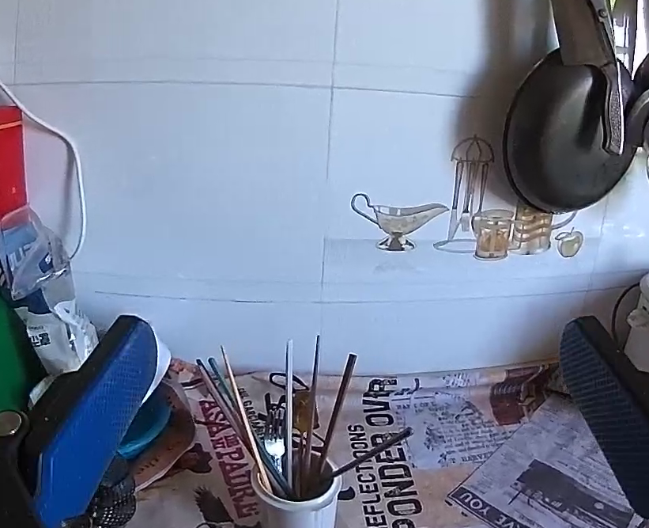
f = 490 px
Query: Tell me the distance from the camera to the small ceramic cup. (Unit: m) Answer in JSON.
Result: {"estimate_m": 0.434}
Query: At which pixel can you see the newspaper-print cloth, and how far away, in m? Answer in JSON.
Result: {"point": [437, 473], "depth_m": 0.586}
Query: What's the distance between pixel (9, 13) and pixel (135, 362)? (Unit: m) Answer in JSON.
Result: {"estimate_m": 0.633}
